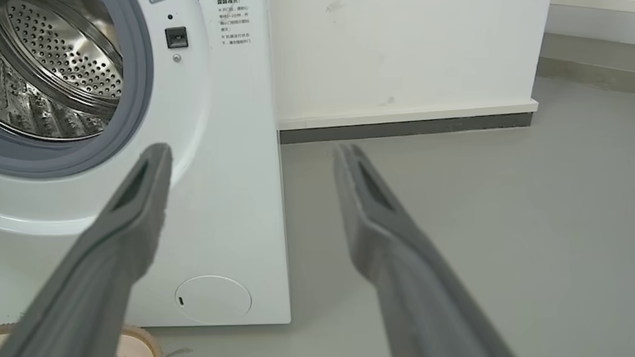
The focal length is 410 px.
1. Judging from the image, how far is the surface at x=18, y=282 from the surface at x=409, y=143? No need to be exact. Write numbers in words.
Ninety-four centimetres.
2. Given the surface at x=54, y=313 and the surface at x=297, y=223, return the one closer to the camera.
The surface at x=54, y=313.
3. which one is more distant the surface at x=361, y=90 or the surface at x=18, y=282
The surface at x=361, y=90.
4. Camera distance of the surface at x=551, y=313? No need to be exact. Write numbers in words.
Seventy-three centimetres.
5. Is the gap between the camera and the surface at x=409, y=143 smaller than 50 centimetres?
Nope.
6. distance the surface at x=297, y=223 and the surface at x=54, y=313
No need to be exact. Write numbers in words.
Eighty-four centimetres.
